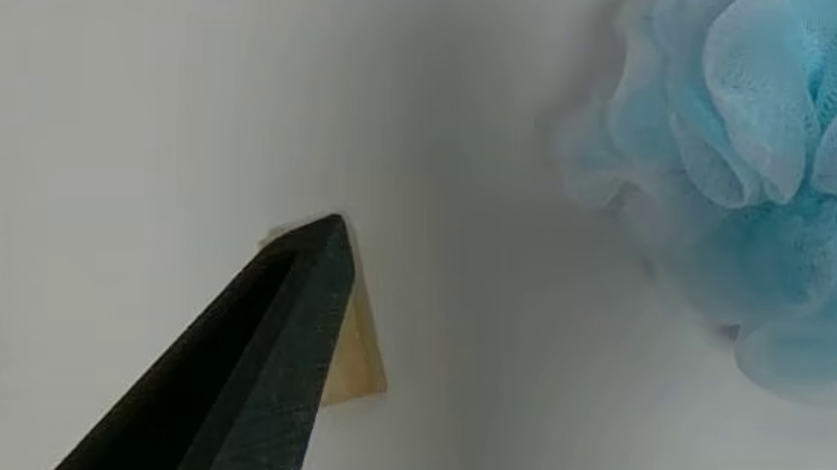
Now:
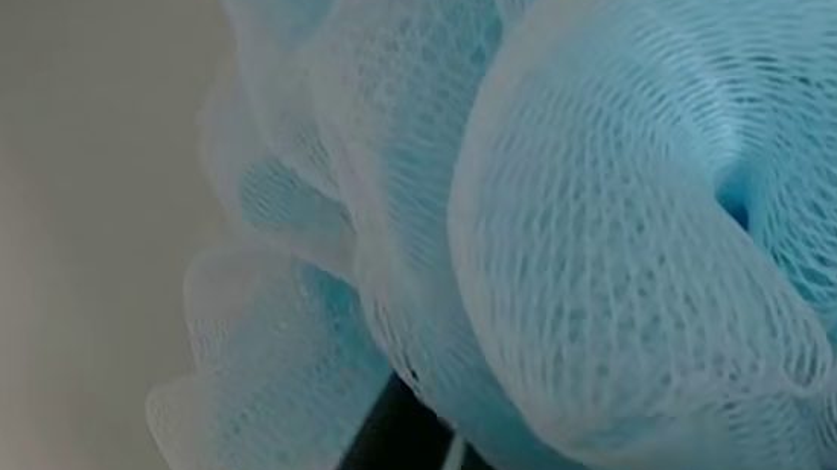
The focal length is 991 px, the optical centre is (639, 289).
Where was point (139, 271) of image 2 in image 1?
[502, 84]
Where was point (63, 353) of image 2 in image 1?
[447, 114]
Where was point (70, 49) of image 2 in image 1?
out of view
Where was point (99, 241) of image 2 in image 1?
[489, 64]
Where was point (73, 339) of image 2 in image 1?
[456, 109]
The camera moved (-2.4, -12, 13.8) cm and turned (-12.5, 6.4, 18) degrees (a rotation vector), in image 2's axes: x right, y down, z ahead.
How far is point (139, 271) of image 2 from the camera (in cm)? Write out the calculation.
In image 1: (502, 84)
Lens distortion: small
With the camera's turn undone = (502, 84) rotated by (12.5, -6.4, -18) degrees = (276, -84)
Disparity in y = -84 - 271 = -355 px
Pixels from centre = -84 - 289 = -373 px
Depth = (focal length × move down - pixels from centre × move ahead) / disparity = (991 × (-12) - (-373) × 13.8) / (-355) = (-11892 - (-5147.4)) / (-355) = -6744.6 / (-355) = 19.0 cm
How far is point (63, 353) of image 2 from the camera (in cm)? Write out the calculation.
In image 1: (447, 114)
Lens distortion: small
With the camera's turn undone = (447, 114) rotated by (12.5, -6.4, -18) degrees = (230, -33)
Disparity in y = -33 - 353 = -386 px
Pixels from centre = -33 - 289 = -322 px
Depth = (focal length × move down - pixels from centre × move ahead) / disparity = (991 × (-12) - (-322) × 13.8) / (-386) = (-11892 - (-4443.6)) / (-386) = -7448.4 / (-386) = 19.3 cm
